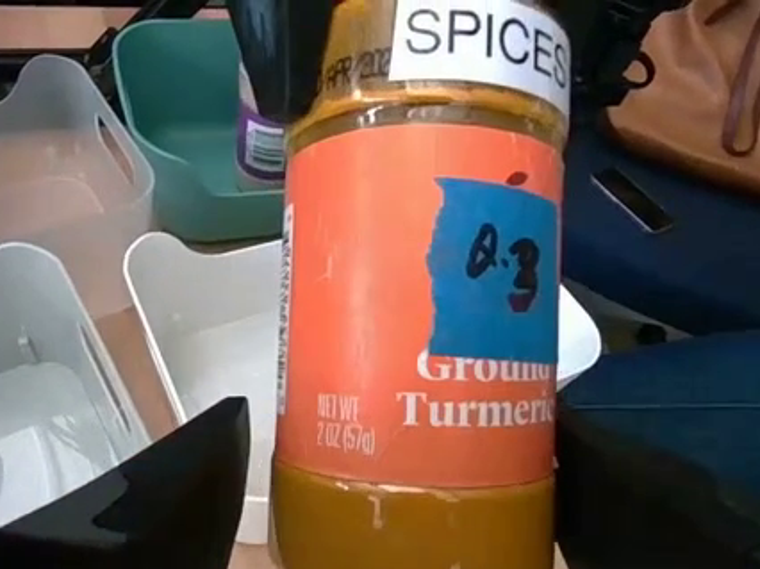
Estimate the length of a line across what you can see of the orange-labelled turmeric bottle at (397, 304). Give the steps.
True span ≈ 4.2 cm
Opposite edges: (282, 300), (557, 310)
Span in pixels = √((557 - 282)² + (310 - 300)²) = 275 px
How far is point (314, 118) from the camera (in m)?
0.088
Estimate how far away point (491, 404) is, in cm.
8.1
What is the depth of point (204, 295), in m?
0.306
